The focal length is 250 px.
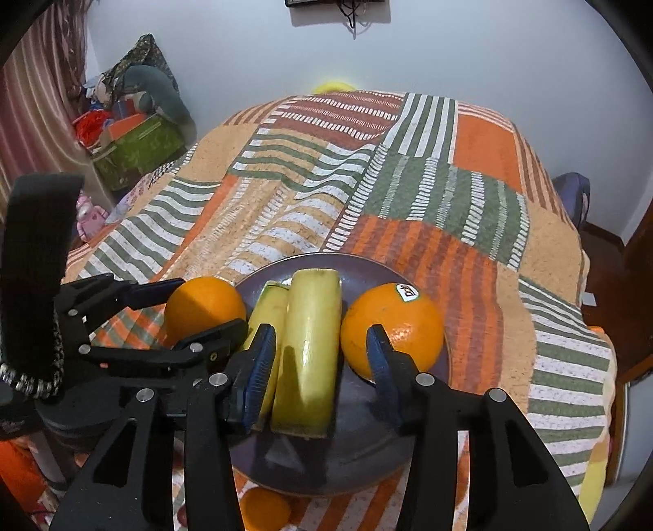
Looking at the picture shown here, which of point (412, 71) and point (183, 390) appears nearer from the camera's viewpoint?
point (183, 390)

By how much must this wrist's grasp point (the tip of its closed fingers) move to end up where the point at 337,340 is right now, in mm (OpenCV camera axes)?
(10, 8, 27)

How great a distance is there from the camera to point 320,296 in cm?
16.2

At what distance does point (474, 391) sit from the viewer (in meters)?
0.140

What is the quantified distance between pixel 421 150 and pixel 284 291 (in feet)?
0.904

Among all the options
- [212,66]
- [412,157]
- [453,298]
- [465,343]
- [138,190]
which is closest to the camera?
[465,343]

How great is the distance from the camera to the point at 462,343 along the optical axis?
6.61 inches

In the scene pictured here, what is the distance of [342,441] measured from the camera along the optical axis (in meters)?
0.136

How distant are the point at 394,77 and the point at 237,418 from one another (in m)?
1.174

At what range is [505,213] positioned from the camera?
0.227 m

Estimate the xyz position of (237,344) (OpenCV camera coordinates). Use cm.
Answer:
(-5.2, 4.7, 15.1)

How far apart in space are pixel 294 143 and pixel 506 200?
290 millimetres

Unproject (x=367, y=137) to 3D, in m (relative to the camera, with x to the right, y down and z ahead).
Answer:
(0.071, -0.198, 0.333)

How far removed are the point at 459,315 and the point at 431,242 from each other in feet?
0.259

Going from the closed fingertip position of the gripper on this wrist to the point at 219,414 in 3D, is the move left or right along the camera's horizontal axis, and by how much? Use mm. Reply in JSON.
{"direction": "left", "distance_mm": 31}

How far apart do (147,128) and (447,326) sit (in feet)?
5.054

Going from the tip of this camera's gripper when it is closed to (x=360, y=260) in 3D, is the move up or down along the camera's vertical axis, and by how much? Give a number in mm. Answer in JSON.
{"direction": "up", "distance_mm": 45}

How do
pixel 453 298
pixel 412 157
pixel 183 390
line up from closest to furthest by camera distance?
pixel 183 390, pixel 453 298, pixel 412 157

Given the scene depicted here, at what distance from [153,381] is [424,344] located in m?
0.136

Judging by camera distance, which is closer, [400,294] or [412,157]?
[400,294]

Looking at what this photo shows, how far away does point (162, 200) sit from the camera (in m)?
0.321

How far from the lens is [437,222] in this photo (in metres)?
0.231

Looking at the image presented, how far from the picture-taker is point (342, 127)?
34.2 centimetres

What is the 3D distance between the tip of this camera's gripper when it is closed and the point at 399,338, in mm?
43

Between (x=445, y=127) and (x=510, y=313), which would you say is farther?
(x=445, y=127)

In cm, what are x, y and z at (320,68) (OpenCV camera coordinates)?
(0.3, -88.3, 83.9)

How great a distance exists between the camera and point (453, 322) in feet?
0.593
